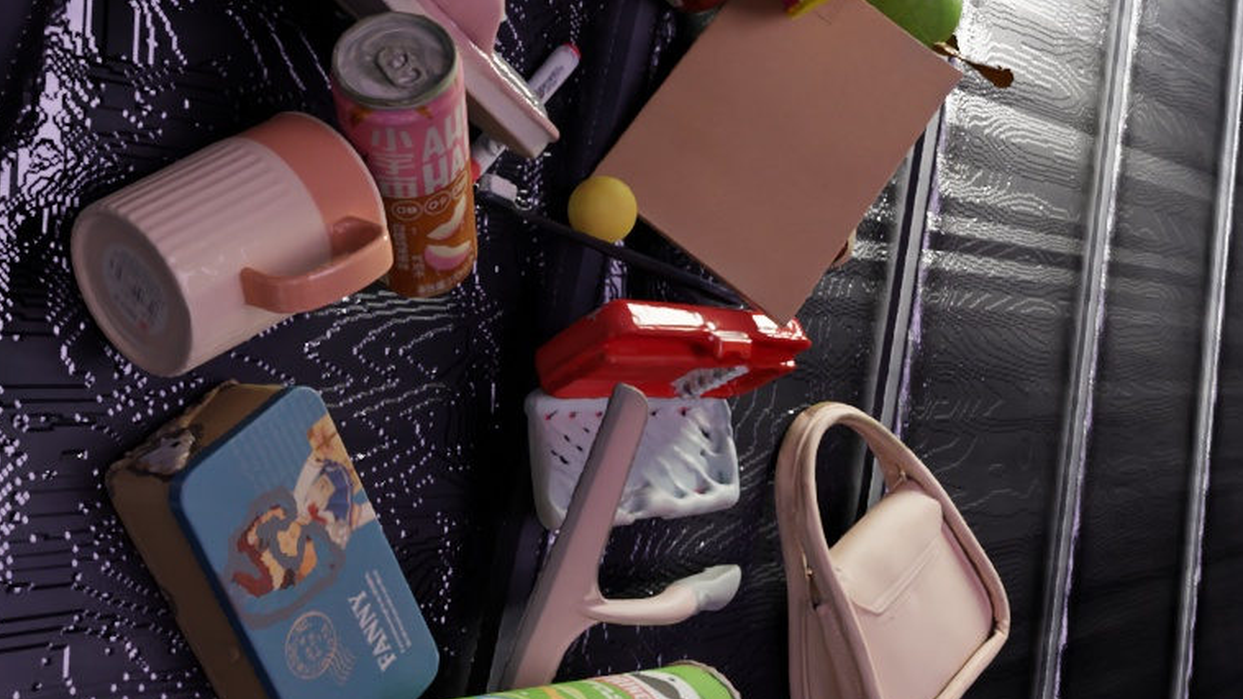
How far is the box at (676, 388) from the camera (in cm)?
88.8
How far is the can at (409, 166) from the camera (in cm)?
70.0
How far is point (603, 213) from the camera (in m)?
0.85
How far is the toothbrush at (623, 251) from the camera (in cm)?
85.6
